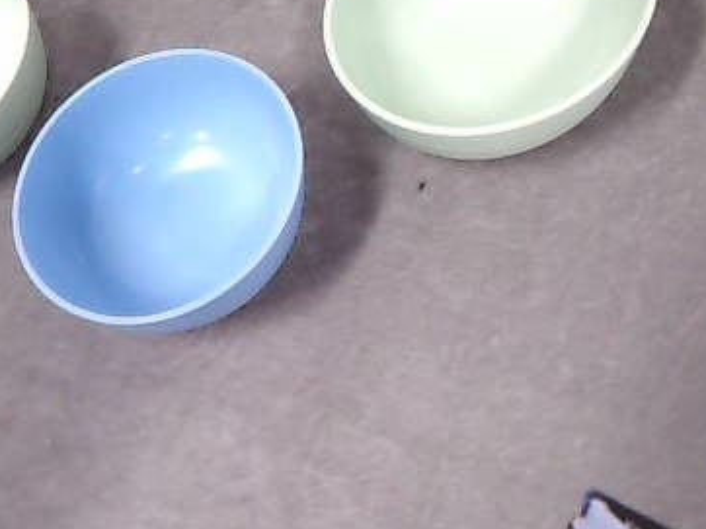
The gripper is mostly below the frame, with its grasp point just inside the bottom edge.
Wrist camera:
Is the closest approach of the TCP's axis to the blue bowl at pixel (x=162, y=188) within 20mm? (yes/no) No
